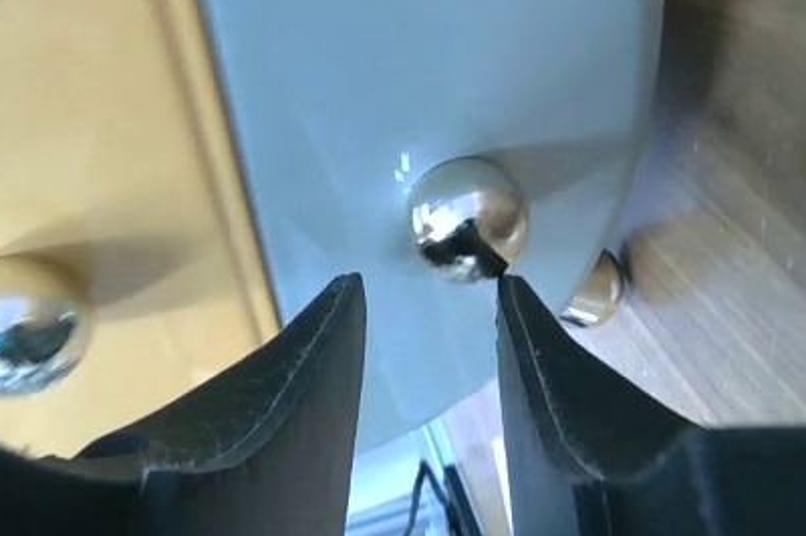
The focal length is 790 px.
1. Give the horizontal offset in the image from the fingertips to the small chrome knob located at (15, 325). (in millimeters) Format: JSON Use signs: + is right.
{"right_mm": -65}
